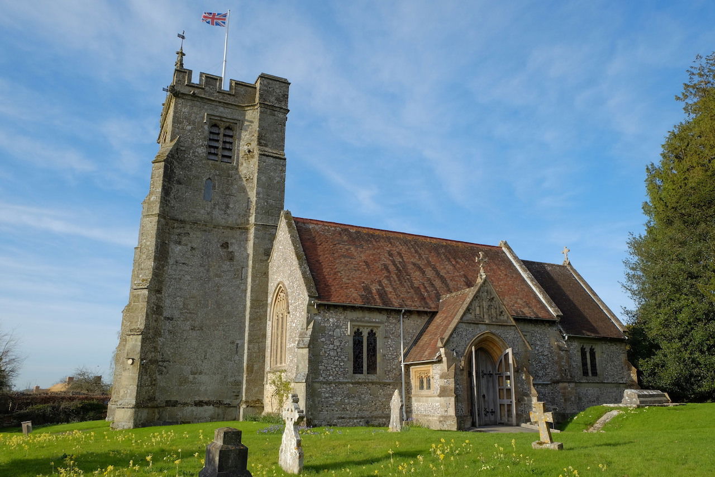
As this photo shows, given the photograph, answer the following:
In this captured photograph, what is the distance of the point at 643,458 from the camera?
38.3ft

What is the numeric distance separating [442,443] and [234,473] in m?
6.46

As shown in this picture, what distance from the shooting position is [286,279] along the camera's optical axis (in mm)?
23734

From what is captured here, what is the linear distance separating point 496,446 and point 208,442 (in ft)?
27.9

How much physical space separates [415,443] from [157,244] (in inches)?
629

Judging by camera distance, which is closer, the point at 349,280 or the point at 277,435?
the point at 277,435

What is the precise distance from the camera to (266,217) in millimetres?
26953

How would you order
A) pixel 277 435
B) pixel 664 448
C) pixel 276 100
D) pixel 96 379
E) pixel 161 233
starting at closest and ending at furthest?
pixel 664 448 < pixel 277 435 < pixel 161 233 < pixel 276 100 < pixel 96 379

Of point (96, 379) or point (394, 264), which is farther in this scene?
point (96, 379)

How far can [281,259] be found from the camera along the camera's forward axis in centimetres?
2483

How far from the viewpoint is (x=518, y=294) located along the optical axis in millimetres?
25984

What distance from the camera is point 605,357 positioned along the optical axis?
26.5 meters

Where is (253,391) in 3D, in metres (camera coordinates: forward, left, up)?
(24.38, 4.86, -7.17)

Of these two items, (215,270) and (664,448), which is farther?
(215,270)

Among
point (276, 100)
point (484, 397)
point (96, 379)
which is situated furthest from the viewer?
point (96, 379)

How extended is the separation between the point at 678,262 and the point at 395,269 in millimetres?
14892

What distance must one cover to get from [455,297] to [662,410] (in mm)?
9041

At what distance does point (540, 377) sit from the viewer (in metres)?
23.3

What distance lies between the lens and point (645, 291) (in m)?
28.0

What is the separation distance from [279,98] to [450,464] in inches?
914

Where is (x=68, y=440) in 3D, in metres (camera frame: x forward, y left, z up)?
(17.44, 9.69, -6.78)

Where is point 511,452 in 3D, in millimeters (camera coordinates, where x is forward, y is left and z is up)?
(12430, -3691, -5113)

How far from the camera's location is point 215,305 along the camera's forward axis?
2538 cm
